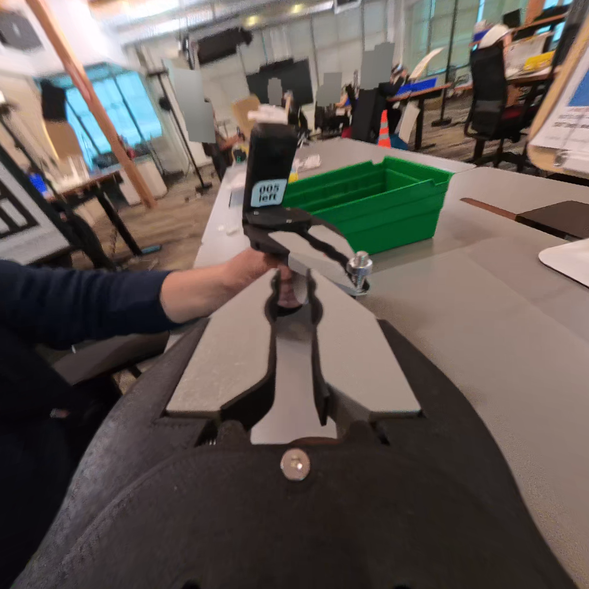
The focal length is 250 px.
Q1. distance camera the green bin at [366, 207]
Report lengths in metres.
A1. 0.358

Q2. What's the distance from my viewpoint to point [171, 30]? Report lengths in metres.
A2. 4.457

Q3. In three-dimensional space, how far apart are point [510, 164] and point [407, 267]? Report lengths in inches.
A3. 132.4

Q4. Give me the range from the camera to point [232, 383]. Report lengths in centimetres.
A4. 7.0

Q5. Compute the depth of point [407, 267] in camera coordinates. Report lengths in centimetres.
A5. 37.5

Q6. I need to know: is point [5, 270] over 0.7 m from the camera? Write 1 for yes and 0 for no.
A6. 0

